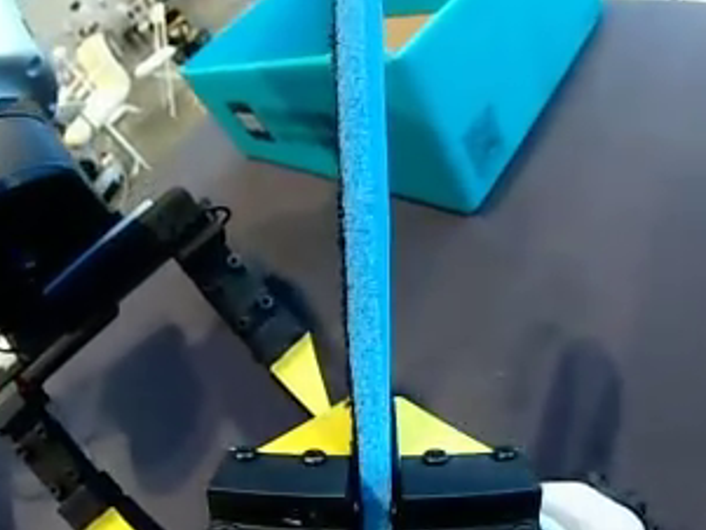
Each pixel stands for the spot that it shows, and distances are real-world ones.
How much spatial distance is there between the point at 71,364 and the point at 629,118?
0.647 m

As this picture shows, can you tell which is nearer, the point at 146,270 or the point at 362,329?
the point at 362,329

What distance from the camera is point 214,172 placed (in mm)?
632

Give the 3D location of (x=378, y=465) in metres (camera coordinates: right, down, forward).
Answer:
(0.004, 0.037, 0.085)

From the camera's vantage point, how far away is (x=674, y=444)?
0.198m

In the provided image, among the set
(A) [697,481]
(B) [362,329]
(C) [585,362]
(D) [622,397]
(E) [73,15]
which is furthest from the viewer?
(E) [73,15]

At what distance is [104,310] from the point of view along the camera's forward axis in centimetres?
17.7

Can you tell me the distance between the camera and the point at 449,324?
31.6 cm

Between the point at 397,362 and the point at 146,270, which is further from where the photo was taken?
the point at 397,362

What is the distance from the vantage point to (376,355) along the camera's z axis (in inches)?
3.24

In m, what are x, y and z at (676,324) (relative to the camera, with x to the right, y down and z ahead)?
(0.179, 0.037, 0.233)

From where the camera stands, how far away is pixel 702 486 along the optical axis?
0.177 metres

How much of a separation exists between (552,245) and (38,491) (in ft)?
1.837

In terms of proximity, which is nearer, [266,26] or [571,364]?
[571,364]

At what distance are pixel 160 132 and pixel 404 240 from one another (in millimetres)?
3583

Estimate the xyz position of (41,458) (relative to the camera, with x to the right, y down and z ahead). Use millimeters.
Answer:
(-123, 79, 156)

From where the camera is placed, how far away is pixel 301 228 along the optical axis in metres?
0.459

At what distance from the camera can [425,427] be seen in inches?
3.82

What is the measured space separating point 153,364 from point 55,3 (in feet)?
23.134

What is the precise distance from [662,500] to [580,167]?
241 millimetres

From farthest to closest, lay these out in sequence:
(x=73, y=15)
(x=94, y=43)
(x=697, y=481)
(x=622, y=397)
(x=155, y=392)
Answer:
(x=73, y=15) > (x=94, y=43) > (x=155, y=392) > (x=622, y=397) > (x=697, y=481)

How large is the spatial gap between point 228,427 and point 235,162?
0.371m

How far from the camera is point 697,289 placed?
0.235 metres
